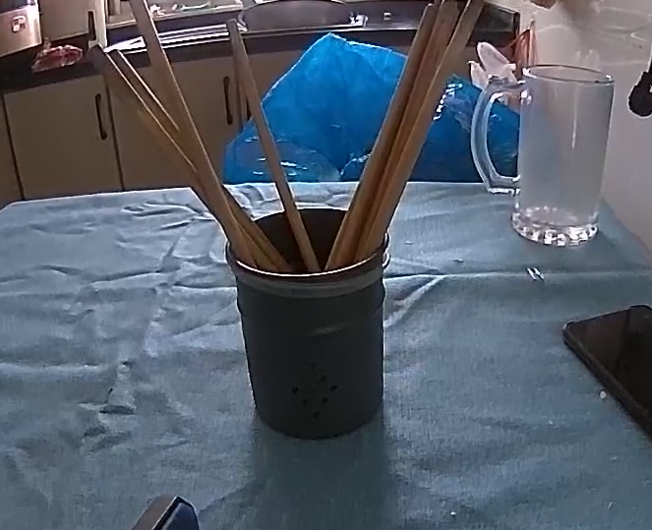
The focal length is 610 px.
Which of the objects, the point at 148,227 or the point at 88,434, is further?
the point at 148,227

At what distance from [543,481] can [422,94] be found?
20.3cm

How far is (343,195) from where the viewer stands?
2.028 ft

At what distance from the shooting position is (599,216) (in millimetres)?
553

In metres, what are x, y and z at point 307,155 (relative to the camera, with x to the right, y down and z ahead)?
(-0.030, -0.160, 0.878)

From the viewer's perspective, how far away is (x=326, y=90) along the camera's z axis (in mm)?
863

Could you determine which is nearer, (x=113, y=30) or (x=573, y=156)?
(x=573, y=156)

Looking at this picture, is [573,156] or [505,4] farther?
[505,4]

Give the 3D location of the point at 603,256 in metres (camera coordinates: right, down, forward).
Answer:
(0.235, -0.011, 0.478)

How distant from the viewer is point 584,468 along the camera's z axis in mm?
276

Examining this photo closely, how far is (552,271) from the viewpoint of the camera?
458 mm

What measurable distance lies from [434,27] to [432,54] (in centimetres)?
1.5

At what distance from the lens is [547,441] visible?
29.8cm

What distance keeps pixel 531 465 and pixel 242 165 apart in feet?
2.09

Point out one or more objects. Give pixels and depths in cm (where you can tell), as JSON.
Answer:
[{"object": "blue tablecloth", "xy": [49, 361], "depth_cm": 39.3}, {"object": "glass mug", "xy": [561, 164]}, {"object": "blue plastic bag", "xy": [344, 115], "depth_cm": 88.6}, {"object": "dark perforated utensil holder", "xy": [317, 341], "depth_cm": 28.6}]

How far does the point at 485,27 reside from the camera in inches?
57.16

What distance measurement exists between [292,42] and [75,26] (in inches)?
40.21

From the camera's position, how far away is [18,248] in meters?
0.57
